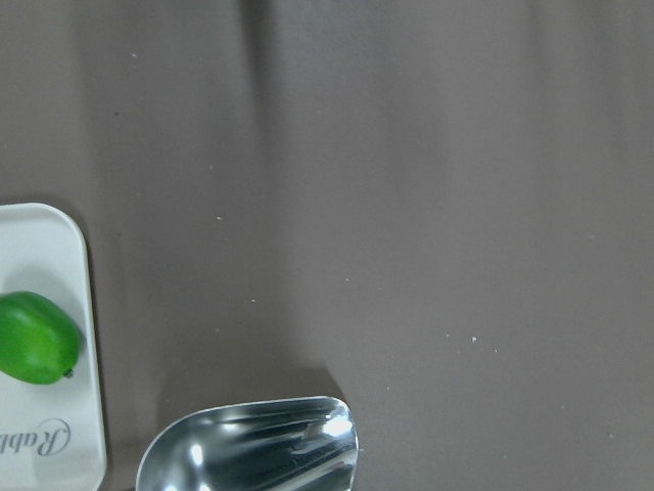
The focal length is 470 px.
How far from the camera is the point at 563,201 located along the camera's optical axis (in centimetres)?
33.3

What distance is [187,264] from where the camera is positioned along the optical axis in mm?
343

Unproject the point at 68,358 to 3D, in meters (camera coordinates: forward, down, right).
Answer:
(0.317, 0.077, -0.174)

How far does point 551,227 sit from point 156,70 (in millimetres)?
303

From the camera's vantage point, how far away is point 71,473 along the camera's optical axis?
34.8cm

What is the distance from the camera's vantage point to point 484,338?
1.110ft

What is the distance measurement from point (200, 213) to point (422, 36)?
0.201 metres

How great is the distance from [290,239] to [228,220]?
4.7 centimetres

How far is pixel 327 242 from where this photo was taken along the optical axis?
339mm

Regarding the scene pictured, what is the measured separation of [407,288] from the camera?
1.112 feet

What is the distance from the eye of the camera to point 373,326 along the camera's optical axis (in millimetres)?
340

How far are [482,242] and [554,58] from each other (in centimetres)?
13.8

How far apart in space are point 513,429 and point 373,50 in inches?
11.35

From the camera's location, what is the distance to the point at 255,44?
1.104ft

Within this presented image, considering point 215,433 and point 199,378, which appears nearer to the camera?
point 215,433

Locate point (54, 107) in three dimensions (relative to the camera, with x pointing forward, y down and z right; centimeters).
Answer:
(34.2, -9.9, -19.9)

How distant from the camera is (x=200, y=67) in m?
0.338

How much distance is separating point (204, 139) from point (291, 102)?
0.222 ft

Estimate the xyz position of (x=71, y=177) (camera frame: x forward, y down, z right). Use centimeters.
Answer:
(34.4, -4.8, -18.7)
